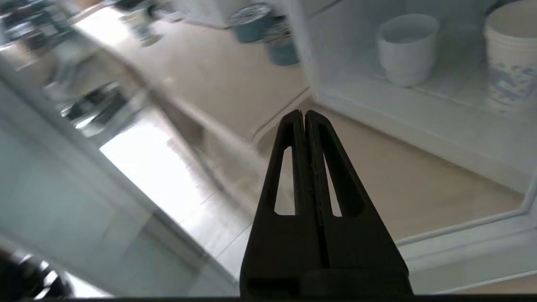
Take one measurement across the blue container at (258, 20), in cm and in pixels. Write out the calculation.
Physical size ~ 11.7 cm
Edge pixels: (233, 31), (273, 15)
Size in pixels = sqrt((273 - 233)**2 + (31 - 15)**2) = 43 px
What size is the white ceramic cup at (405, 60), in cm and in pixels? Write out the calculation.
Physical size ~ 9.8 cm
Edge pixels: (403, 86), (410, 14)
Size in pixels = sqrt((410 - 403)**2 + (86 - 14)**2) = 72 px
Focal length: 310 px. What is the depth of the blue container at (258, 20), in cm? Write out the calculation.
Depth = focal length * physical size / size in pixels = 310 * 11.7 / 43 = 84.3 cm
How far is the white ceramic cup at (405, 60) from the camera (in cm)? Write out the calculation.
Depth = focal length * physical size / size in pixels = 310 * 9.8 / 72 = 42.2 cm
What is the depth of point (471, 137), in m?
0.354
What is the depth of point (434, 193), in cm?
37.8
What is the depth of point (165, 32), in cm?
120.9
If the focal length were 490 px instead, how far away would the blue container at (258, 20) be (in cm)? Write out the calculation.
Depth = focal length * physical size / size in pixels = 490 * 11.7 / 43 = 133.3 cm
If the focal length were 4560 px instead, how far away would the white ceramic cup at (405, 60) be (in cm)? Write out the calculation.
Depth = focal length * physical size / size in pixels = 4560 * 9.8 / 72 = 620.7 cm
